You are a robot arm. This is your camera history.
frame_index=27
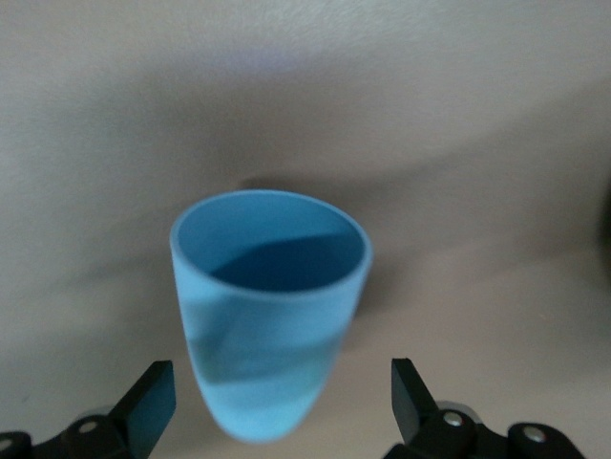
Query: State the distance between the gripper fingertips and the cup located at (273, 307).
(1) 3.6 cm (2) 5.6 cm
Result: 2
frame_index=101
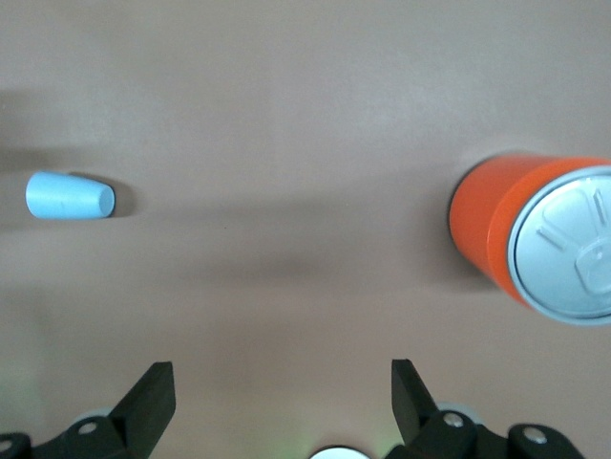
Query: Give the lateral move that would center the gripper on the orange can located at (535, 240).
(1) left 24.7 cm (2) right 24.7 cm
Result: 2
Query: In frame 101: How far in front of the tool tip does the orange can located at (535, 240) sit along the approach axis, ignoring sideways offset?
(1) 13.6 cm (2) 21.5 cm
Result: 2
